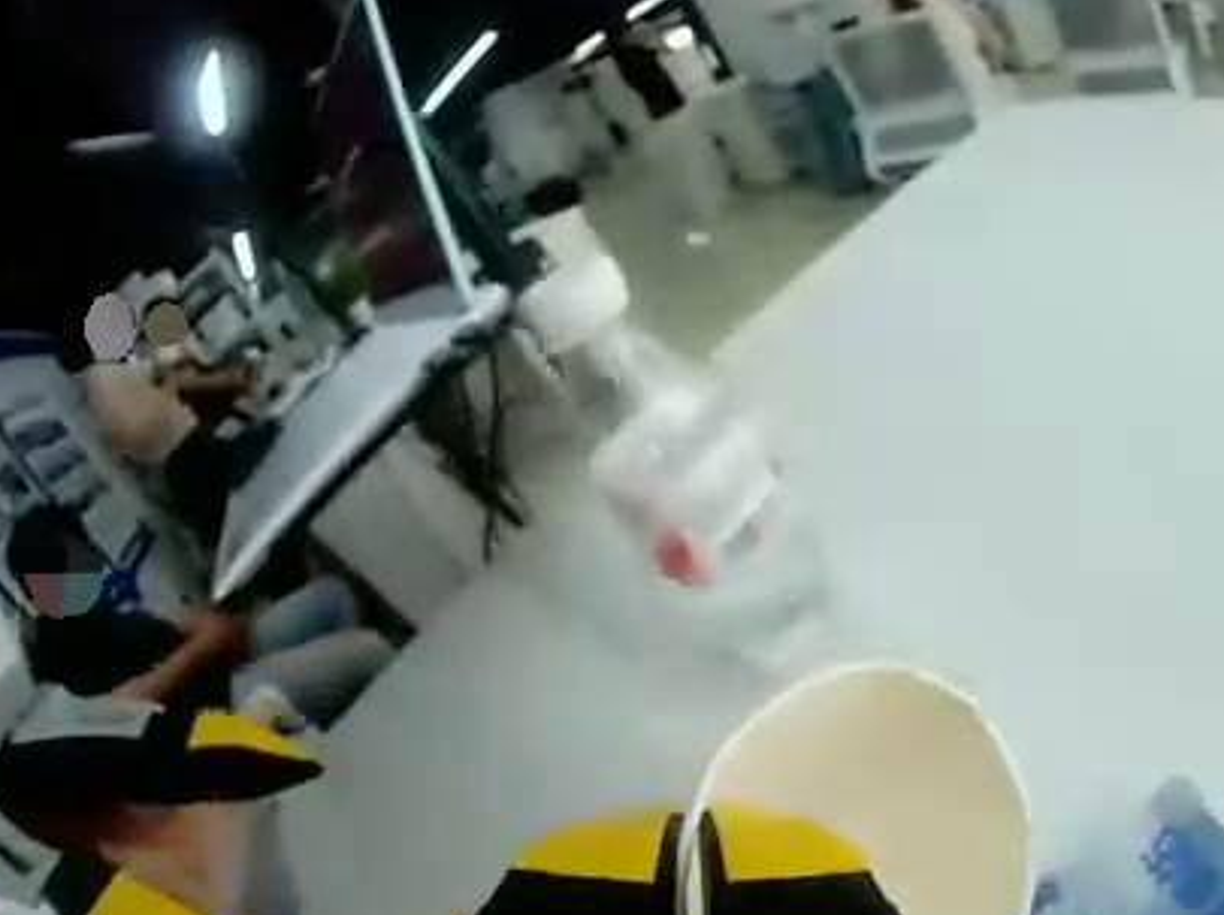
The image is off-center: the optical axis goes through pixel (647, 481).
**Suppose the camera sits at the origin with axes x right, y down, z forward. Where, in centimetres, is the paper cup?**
(4.1, 5.0, 11.6)

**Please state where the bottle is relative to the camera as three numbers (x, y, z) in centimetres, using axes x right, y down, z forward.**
(0.2, -1.3, 19.6)

